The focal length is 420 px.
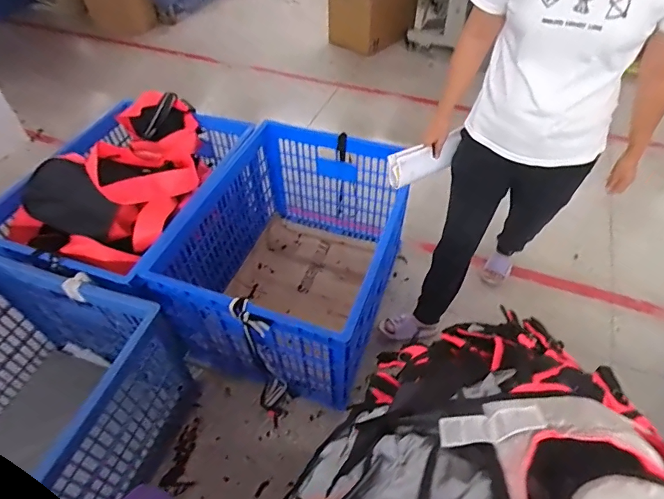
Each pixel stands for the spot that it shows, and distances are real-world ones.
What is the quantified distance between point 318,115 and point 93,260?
174.4 centimetres

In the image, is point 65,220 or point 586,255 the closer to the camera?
point 65,220

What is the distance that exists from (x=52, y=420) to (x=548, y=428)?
1471 millimetres

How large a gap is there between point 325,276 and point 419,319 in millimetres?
423

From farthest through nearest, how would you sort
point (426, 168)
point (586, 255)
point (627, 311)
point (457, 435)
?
point (586, 255)
point (627, 311)
point (426, 168)
point (457, 435)

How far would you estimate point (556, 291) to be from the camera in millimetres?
1606

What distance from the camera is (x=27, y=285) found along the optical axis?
3.898 ft

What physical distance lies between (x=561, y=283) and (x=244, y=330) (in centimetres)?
126.6

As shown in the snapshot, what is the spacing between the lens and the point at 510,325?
0.881m

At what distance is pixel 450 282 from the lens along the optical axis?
1447 mm

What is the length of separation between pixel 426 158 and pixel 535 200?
0.373 metres

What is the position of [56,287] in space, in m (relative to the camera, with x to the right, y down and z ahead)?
(-0.758, 0.106, 1.170)

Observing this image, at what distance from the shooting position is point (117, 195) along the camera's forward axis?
122.6cm

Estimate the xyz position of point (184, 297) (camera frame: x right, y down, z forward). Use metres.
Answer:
(-0.408, 0.133, 1.171)

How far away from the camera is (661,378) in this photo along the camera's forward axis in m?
1.389

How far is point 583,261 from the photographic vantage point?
179.3 cm

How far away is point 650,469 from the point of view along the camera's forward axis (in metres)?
0.490

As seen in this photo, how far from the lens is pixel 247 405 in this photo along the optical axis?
4.553ft

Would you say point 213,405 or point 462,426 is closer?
point 462,426

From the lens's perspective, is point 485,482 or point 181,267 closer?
point 485,482

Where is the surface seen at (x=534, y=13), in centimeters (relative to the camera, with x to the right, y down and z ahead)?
(42.6, -49.5, 89.0)

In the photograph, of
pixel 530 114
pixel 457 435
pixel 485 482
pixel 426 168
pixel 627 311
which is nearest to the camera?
pixel 485 482

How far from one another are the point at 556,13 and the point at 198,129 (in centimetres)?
128.5
